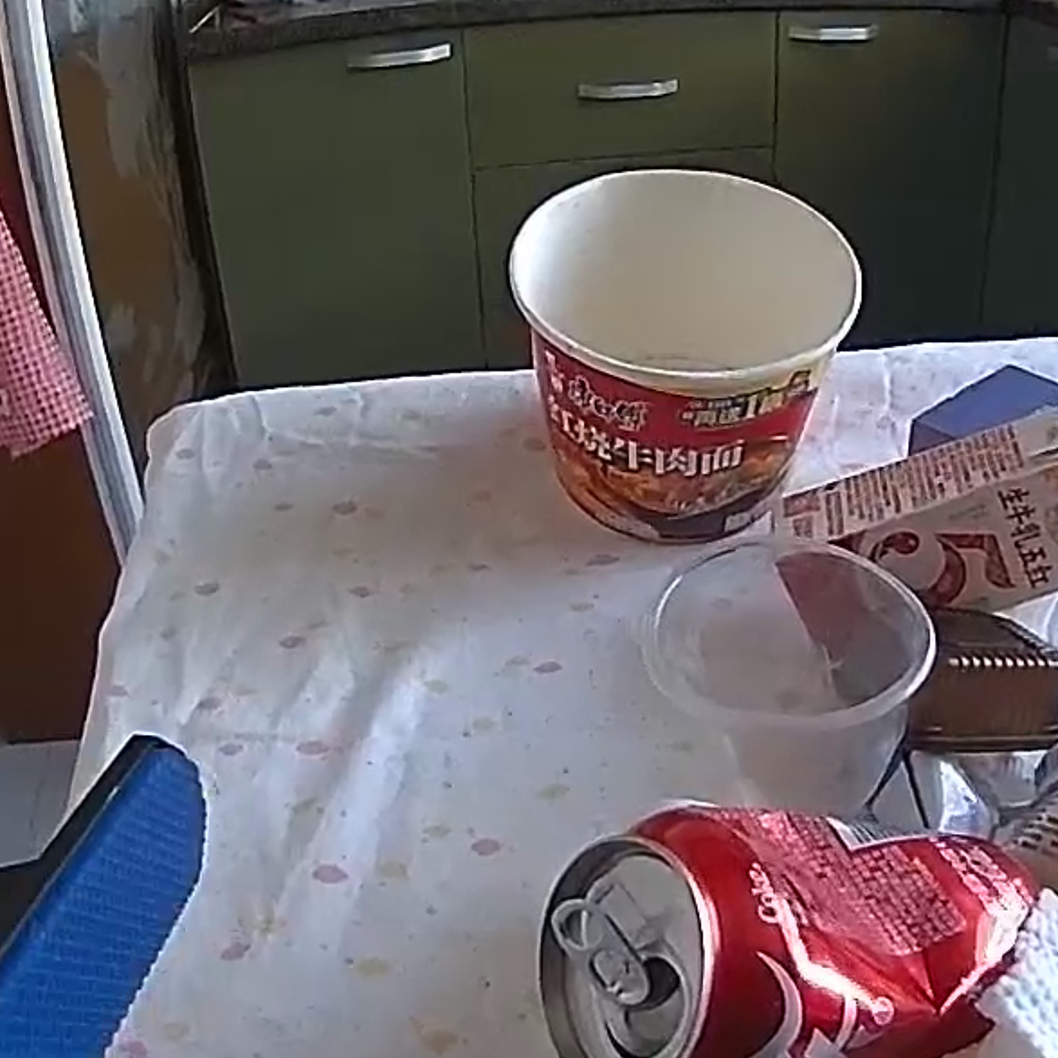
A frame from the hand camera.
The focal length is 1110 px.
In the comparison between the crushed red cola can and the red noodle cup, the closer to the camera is the crushed red cola can.
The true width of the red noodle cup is 0.125 metres.
